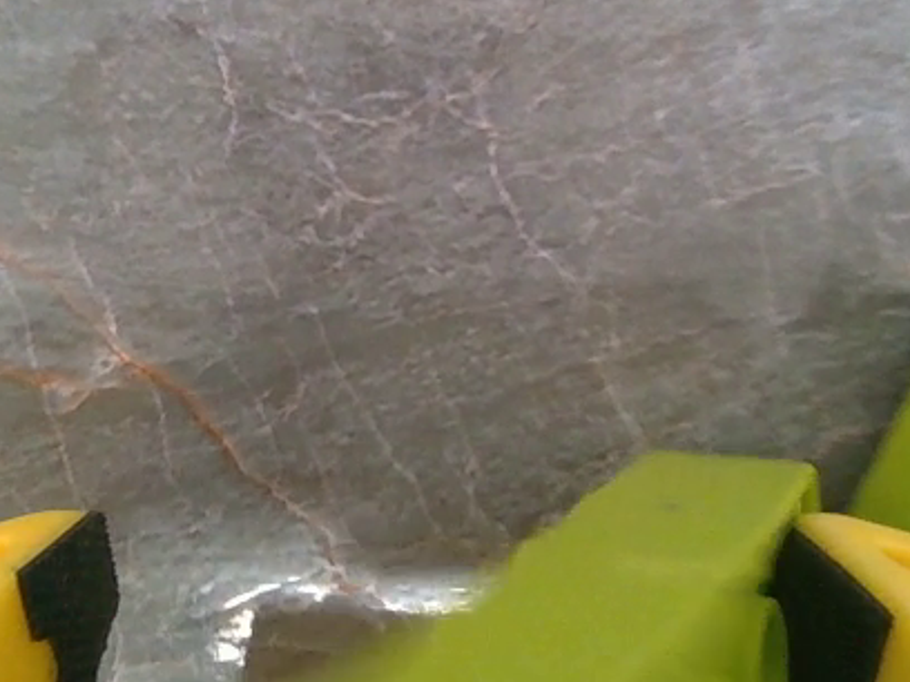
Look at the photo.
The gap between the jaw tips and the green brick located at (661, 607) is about 1.0 in.
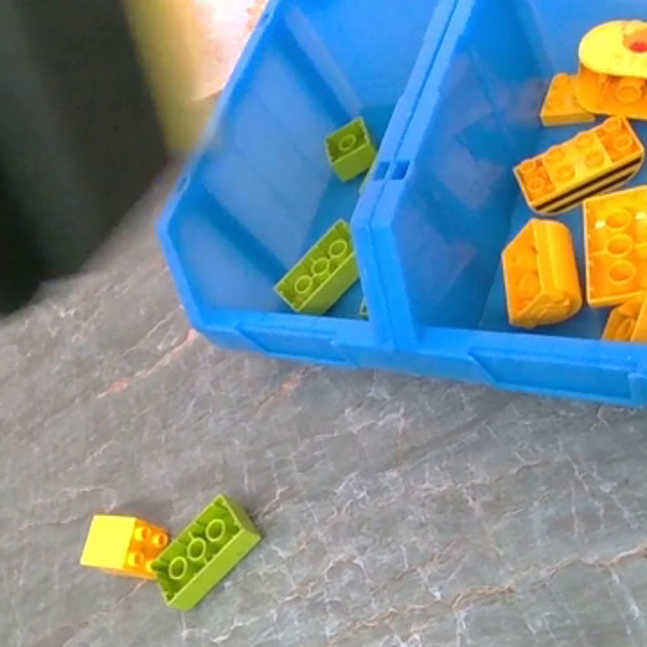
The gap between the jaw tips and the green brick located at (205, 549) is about 12.8 in.
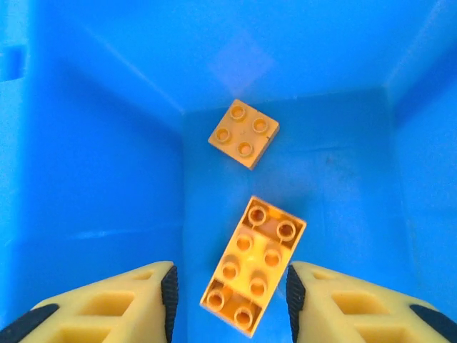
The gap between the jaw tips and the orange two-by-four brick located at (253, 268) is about 2.1 in.
